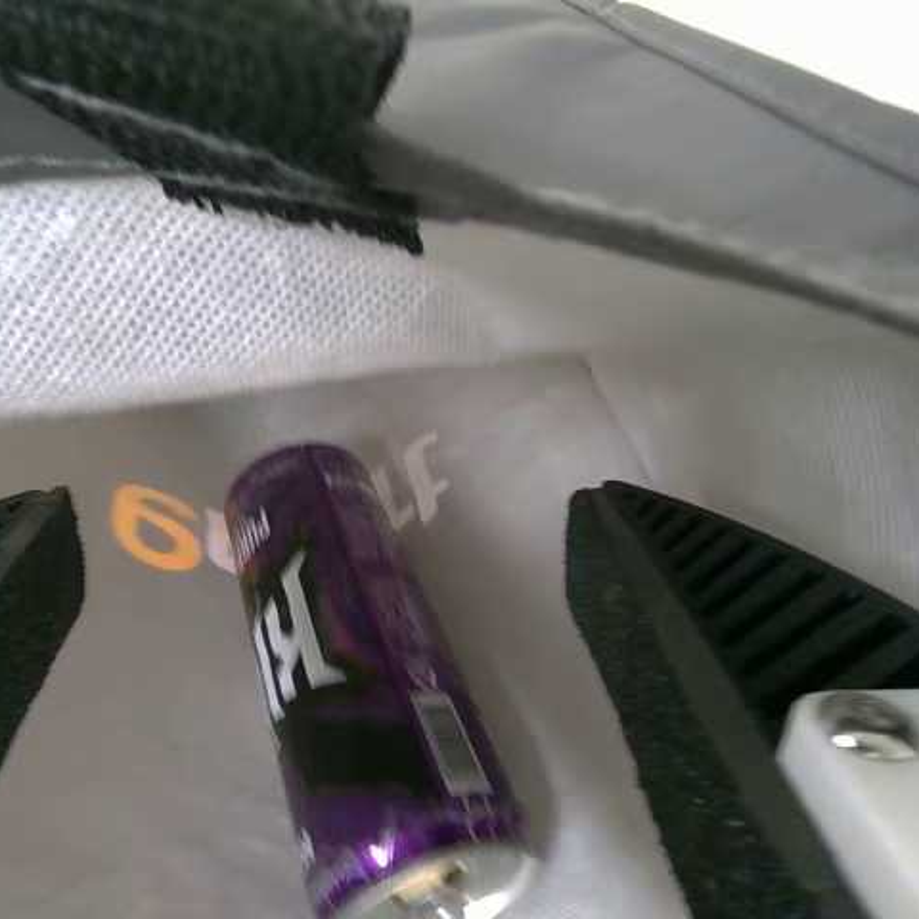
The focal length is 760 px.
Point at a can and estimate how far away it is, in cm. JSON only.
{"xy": [404, 808], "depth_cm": 16.7}
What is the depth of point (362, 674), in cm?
19.5
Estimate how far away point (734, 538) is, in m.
0.09
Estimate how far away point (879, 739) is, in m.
0.06
